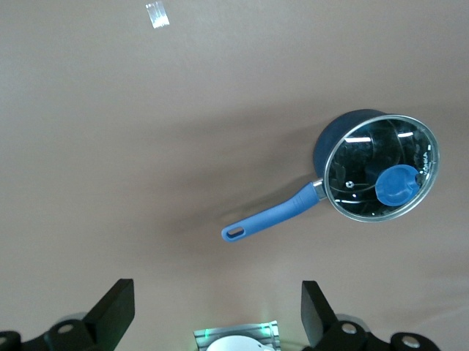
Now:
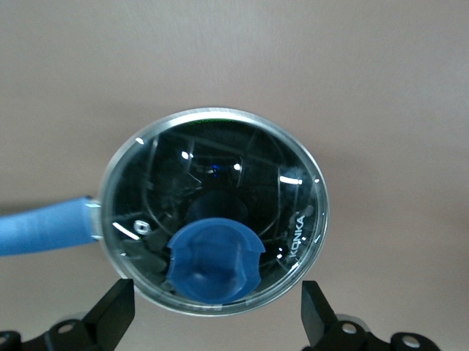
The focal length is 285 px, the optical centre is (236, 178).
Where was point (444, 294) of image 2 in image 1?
out of view
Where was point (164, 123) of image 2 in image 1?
[346, 134]
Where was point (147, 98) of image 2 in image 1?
[310, 122]
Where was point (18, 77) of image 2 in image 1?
[246, 137]
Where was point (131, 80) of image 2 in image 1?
[300, 116]
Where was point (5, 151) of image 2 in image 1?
[246, 176]
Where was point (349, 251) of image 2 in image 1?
[452, 164]
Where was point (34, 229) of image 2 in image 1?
[298, 202]
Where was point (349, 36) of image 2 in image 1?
[415, 43]
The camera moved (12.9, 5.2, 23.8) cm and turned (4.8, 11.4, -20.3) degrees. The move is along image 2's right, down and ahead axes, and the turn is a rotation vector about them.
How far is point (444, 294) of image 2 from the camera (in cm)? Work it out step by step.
In image 1: out of view, so can't triangulate
Depth ≈ 36.7 cm
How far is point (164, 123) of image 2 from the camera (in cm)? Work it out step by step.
In image 1: (346, 134)
Lens distortion: small
Without the rotation = (346, 134) rotated by (-4.8, -11.4, 20.3) degrees = (289, 188)
Parallax in x = 289 − 164 = 125 px
Pixels from centre = 289 − 236 = 53 px
Depth = (focal length × move right − pixels from centre × move ahead) / parallax = (285 × 12.9 − 53 × 23.8) / 125 = (3676.5 − 1261.4) / 125 = 2415.1 / 125 = 19.3 cm
